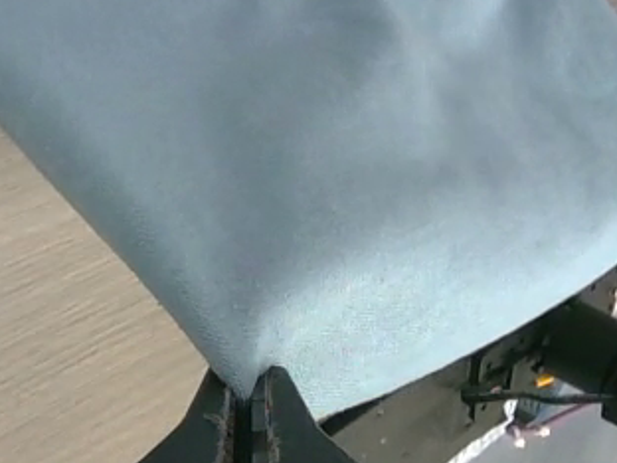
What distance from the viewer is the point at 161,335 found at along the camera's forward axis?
0.34m

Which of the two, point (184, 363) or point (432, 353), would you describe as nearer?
point (432, 353)

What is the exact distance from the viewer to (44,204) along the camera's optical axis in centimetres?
27.7

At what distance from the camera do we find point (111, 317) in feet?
1.04

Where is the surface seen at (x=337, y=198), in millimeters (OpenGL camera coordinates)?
(7, 7, -184)

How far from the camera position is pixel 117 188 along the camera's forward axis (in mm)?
158

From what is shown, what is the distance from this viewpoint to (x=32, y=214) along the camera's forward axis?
0.903ft

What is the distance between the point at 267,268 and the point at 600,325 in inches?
18.95

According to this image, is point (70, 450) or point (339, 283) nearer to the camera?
point (339, 283)

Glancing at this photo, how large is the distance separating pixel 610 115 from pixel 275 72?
0.13 m

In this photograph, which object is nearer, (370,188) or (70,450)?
(370,188)

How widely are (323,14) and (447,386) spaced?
14.58 inches

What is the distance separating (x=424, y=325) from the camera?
186 millimetres

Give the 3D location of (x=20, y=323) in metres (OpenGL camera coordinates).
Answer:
(-0.109, -0.035, -0.287)

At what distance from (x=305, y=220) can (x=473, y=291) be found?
0.171 ft

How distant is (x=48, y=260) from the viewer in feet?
0.94

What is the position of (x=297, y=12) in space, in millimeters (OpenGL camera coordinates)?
(-3, 61, -223)

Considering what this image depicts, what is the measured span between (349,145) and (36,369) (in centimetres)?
17.2

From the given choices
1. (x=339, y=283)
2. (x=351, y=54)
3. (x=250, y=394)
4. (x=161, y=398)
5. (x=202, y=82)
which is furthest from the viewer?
(x=161, y=398)

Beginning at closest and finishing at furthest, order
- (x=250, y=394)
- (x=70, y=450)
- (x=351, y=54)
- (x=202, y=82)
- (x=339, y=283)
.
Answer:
(x=250, y=394) → (x=339, y=283) → (x=202, y=82) → (x=351, y=54) → (x=70, y=450)

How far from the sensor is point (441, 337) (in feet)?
0.63

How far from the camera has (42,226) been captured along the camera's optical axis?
0.28 metres

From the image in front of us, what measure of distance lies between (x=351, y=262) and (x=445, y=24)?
11.1cm
